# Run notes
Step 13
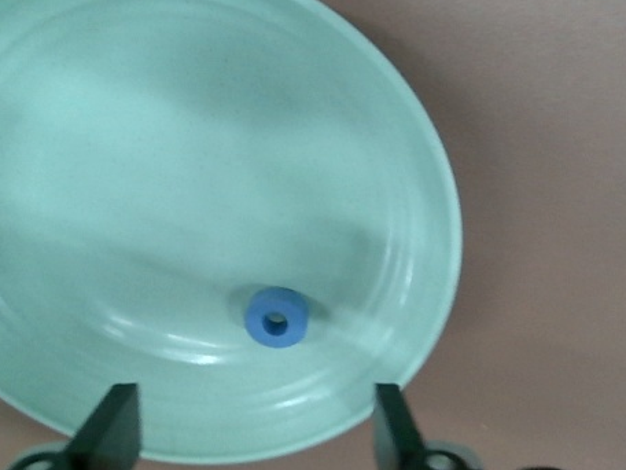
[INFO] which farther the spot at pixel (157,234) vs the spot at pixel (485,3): the spot at pixel (157,234)
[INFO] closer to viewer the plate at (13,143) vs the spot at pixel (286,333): the plate at (13,143)
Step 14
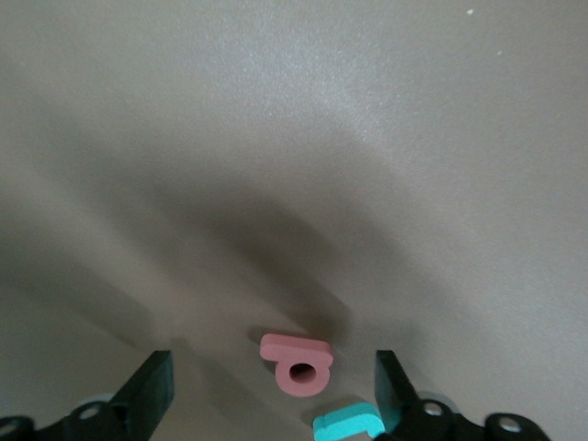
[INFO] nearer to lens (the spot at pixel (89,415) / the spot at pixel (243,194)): the spot at pixel (89,415)
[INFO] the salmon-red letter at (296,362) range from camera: 0.16 m
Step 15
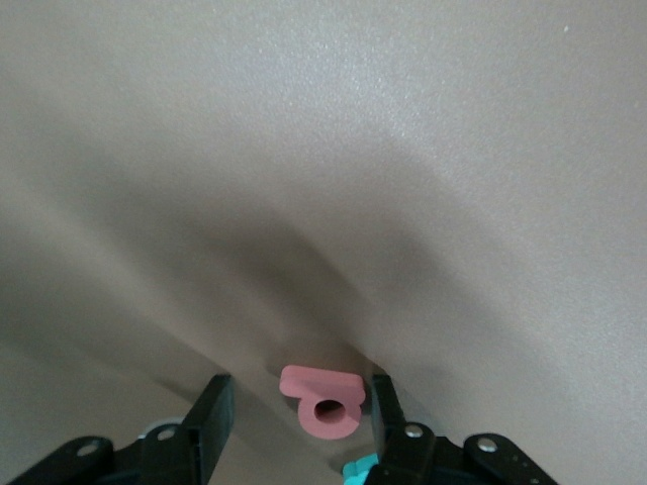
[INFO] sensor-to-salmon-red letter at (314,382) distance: 0.14 m
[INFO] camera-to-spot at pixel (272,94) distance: 0.13 m
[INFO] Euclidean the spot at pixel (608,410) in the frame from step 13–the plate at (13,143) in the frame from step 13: 0.27 m
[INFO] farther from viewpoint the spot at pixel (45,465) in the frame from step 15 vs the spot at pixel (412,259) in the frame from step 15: the spot at pixel (412,259) in the frame from step 15
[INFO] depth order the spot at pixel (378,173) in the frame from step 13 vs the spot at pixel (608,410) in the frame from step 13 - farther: the spot at pixel (608,410) in the frame from step 13
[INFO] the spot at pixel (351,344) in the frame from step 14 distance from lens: 0.16 m
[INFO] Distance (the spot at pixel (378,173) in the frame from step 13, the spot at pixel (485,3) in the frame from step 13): 0.06 m
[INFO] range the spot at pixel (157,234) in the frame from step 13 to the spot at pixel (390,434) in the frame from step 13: 0.12 m
